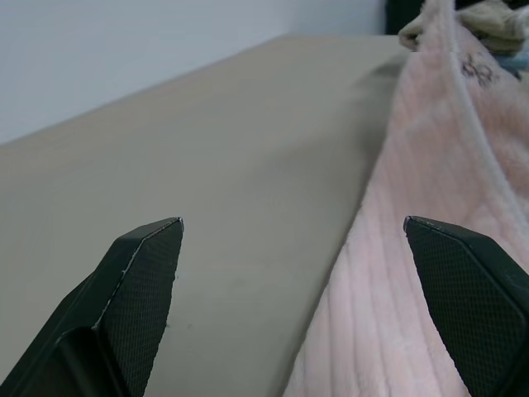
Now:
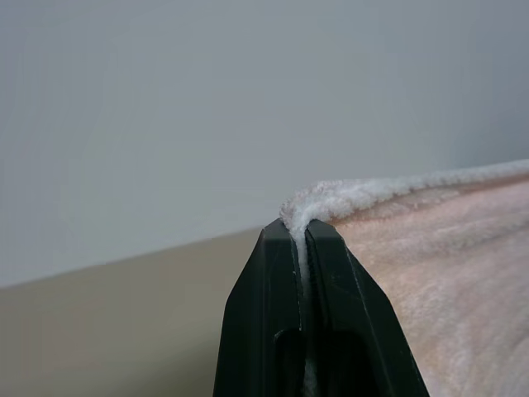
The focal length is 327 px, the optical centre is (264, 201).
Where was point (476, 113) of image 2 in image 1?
out of view
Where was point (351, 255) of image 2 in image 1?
on the gripper
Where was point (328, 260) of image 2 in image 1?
on the gripper
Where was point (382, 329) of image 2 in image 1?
on the gripper
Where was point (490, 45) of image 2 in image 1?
out of view
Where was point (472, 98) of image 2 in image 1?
out of view
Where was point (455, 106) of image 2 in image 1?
out of view
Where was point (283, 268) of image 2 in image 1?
on the gripper
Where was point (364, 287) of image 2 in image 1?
on the gripper
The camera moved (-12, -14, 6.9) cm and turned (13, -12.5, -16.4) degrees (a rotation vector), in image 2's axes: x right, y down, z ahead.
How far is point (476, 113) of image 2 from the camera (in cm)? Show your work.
Same point in image 1: out of view, so can't triangulate
Depth by eye ≈ 84.6 cm
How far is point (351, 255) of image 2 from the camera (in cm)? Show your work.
Same point in image 1: it moves with the camera, so can't triangulate
Depth by eye ≈ 7.2 cm
